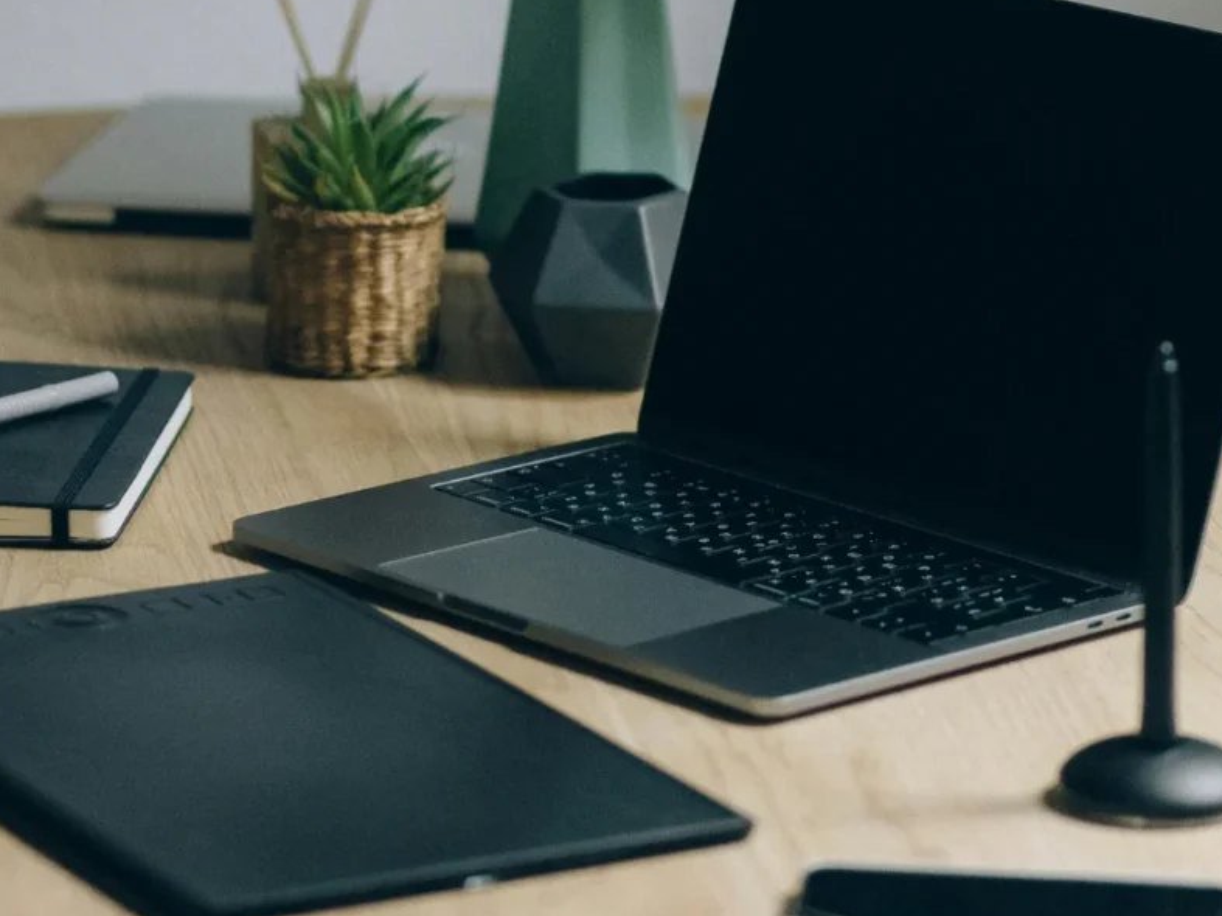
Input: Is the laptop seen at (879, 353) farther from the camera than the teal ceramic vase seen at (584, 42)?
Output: no
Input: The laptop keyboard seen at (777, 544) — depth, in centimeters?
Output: 119.9 cm
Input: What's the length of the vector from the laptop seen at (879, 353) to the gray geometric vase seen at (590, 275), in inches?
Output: 7.2 in
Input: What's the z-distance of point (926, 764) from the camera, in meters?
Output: 1.051 m
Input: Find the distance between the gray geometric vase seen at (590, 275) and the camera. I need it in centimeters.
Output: 140.4 cm
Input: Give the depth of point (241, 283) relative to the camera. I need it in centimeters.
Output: 160.6 cm
